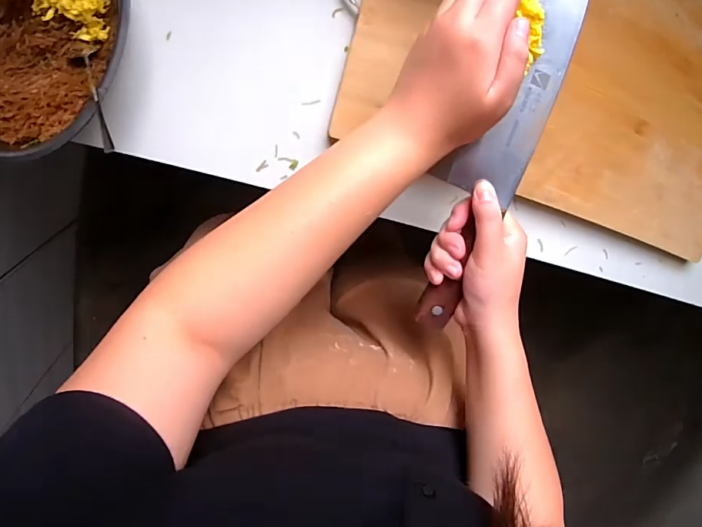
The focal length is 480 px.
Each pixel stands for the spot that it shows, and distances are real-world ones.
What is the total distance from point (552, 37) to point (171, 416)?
35.6 centimetres

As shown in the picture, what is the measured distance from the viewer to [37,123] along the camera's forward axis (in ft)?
1.240

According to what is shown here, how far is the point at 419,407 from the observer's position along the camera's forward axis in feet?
1.325

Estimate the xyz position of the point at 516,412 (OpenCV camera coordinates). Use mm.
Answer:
(141, 124, 365)

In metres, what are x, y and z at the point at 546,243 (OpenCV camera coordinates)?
(0.240, -0.019, 0.542)

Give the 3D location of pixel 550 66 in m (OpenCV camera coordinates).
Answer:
(0.155, -0.139, 0.311)

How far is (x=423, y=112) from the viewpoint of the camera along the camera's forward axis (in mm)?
291

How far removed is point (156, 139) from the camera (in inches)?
17.88

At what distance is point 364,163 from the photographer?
307 millimetres

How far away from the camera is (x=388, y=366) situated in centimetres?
41.7

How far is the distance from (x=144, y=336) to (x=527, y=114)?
309 millimetres

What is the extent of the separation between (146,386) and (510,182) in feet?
0.959

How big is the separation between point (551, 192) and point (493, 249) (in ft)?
0.595

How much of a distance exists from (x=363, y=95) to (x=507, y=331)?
0.255 m

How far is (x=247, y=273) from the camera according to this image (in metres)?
0.298

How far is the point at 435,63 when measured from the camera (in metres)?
0.279

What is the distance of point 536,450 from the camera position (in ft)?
1.199
